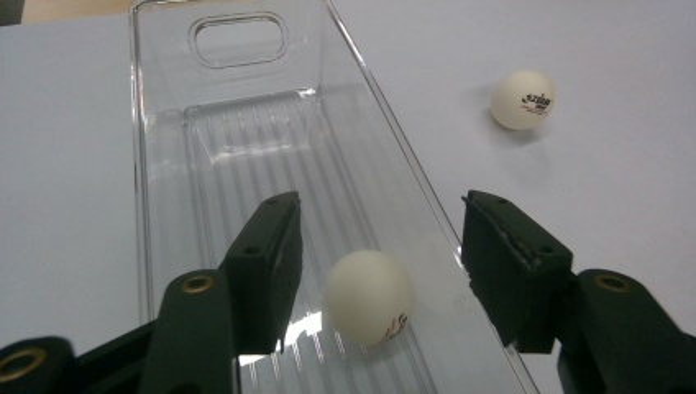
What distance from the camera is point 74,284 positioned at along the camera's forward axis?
0.578 feet

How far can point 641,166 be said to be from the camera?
0.247 m

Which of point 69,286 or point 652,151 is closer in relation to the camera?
point 69,286

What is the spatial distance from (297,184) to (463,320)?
0.388 feet

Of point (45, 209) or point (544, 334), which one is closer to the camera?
point (544, 334)

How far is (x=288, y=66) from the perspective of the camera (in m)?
0.266

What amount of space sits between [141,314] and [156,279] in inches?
0.71

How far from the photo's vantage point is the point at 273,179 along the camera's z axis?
215mm

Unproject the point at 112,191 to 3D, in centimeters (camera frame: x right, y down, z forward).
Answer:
(-13.5, -0.4, 20.3)

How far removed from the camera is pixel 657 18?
13.84 inches

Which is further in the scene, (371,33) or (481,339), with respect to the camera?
(371,33)

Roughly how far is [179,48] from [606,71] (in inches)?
13.08

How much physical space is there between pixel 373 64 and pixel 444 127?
0.254 feet

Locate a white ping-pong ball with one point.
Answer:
(370, 296)

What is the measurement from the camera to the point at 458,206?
8.56 inches

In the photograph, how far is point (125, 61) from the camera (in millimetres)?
255

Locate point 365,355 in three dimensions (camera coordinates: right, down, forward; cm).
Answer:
(0.8, 7.5, 16.8)

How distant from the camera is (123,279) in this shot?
0.179 metres
